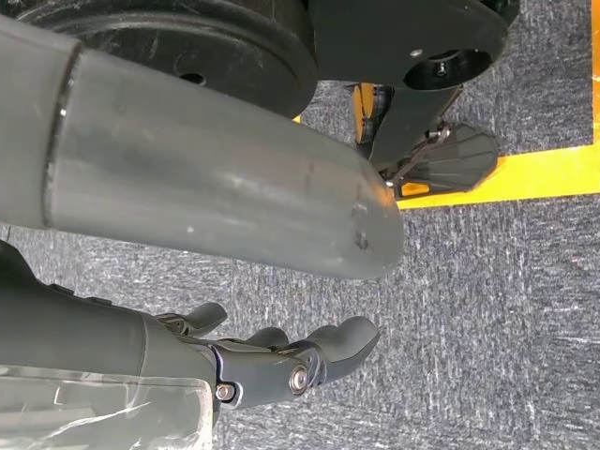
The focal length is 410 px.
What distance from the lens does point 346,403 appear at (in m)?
0.780

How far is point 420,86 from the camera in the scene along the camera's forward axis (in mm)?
318

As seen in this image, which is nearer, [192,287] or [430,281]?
[430,281]

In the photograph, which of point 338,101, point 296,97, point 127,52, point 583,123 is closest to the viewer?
point 127,52

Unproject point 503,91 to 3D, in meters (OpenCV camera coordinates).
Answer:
(0.336, -0.222, 0.697)

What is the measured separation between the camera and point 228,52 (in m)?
0.143

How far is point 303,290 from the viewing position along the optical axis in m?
0.846

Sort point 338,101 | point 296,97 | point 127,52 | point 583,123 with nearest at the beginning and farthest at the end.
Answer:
1. point 127,52
2. point 296,97
3. point 583,123
4. point 338,101

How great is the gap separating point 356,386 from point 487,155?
1.557 ft

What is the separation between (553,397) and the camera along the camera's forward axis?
627 millimetres

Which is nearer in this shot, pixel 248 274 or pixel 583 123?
pixel 583 123

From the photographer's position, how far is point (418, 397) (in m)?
0.719

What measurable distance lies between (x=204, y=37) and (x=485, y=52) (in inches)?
8.45

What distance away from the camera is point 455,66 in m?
0.307

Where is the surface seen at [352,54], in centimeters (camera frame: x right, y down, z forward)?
(3.2, -10.6, 25.6)

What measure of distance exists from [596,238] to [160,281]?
36.18 inches

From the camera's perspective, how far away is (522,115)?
2.231 feet

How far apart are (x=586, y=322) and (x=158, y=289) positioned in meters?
0.903

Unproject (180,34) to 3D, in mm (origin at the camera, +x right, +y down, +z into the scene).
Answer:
(-40, -63, 131)

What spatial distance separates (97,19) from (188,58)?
3.1 centimetres

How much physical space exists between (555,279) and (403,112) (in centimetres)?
43.0

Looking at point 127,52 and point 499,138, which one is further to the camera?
point 499,138

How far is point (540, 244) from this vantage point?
653 millimetres
